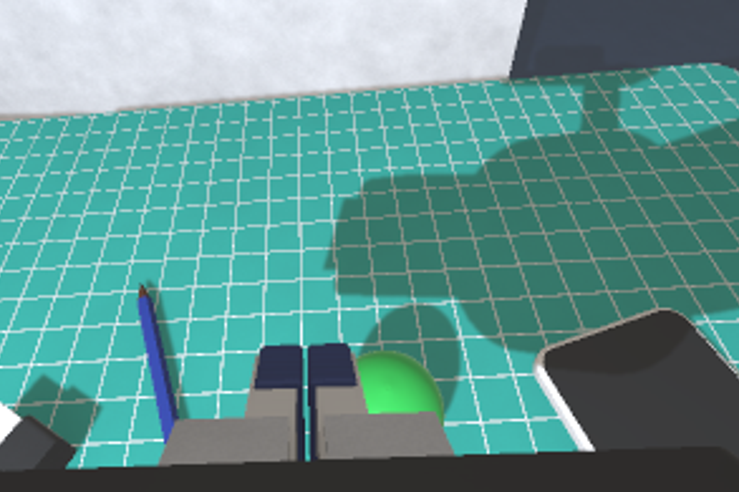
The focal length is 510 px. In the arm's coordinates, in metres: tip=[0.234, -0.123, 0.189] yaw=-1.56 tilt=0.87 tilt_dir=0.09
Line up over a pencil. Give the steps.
Pencil: at (157, 364)
Going straight down, the gripper lands at: (329, 478)
Error right in the image: about -0.069 m
Error up in the image: about 0.044 m
Image right, in the arm's axes = (cos(yaw), sin(yaw)) = (cos(-1.56), sin(-1.56)) = (0.011, -1.000)
Image up, in the arm's axes = (-sin(yaw), cos(yaw)) = (1.000, 0.011)
Move = error right * image right + error up * image up = -0.069 * (0.011, -1.000) + 0.044 * (1.000, 0.011) = (0.043, 0.069) m
Goal = tip + move = (0.234, -0.123) + (0.043, 0.069) = (0.277, -0.054) m
Distance to move = sqrt(0.043^2 + 0.069^2) = 0.081 m
Lined up to begin with (within 0.02 m)? 0.081 >= 0.02, so no
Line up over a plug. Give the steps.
Plug: at (11, 445)
Going straight down, the gripper lands at: (329, 478)
Error right in the image: about -0.114 m
Error up in the image: about 0.012 m
Image right, in the arm's axes = (cos(yaw), sin(yaw)) = (cos(-1.56), sin(-1.56)) = (0.011, -1.000)
Image up, in the arm's axes = (-sin(yaw), cos(yaw)) = (1.000, 0.011)
Move = error right * image right + error up * image up = -0.114 * (0.011, -1.000) + 0.012 * (1.000, 0.011) = (0.011, 0.114) m
Goal = tip + move = (0.234, -0.123) + (0.011, 0.114) = (0.245, -0.009) m
Distance to move = sqrt(0.011^2 + 0.114^2) = 0.115 m
Lined up to begin with (within 0.02 m)? 0.115 >= 0.02, so no
